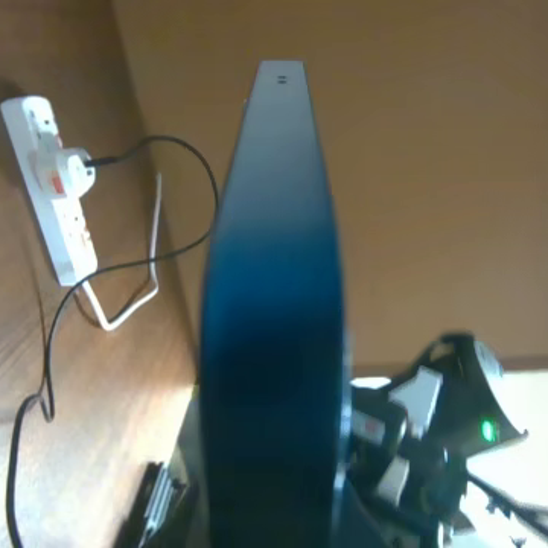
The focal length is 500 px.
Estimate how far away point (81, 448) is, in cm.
57.2
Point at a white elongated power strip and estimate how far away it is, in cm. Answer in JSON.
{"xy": [58, 177], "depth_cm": 49.8}
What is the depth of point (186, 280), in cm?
101.9
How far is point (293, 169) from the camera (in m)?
0.080
